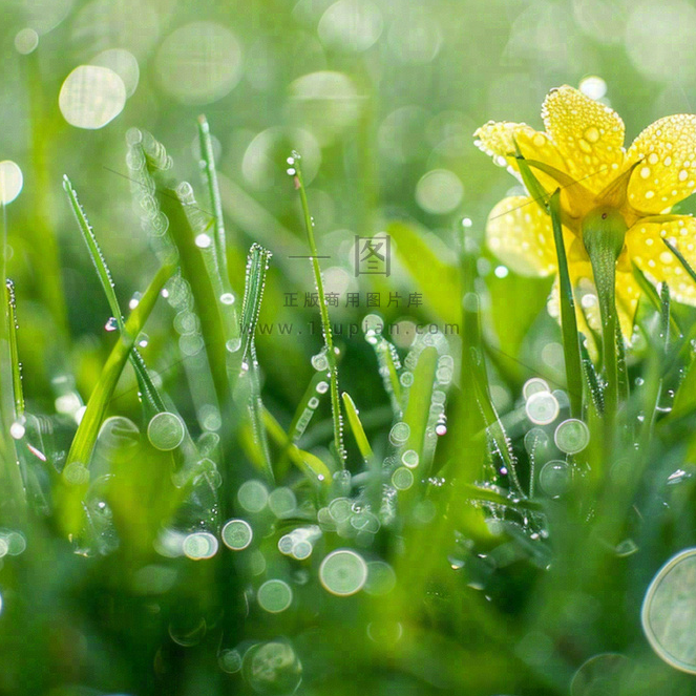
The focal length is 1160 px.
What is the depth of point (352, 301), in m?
0.149
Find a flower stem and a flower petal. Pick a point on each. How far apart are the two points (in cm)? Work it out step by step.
Flower stem: at (604, 280), depth: about 10.9 cm
Flower petal: at (676, 162), depth: about 11.1 cm
Gap across the image: about 1.3 cm
Depth gap = 11.1 - 10.9 = 0.2 cm
Distance = sqrt(gap across the image^2 + depth gap^2) = sqrt(1.3^2 + 0.2^2) = 1.3 cm
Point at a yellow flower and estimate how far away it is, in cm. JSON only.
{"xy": [611, 194], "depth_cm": 10.9}
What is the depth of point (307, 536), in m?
0.099
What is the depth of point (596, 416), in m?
0.105
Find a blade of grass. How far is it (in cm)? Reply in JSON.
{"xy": [323, 311], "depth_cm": 11.0}
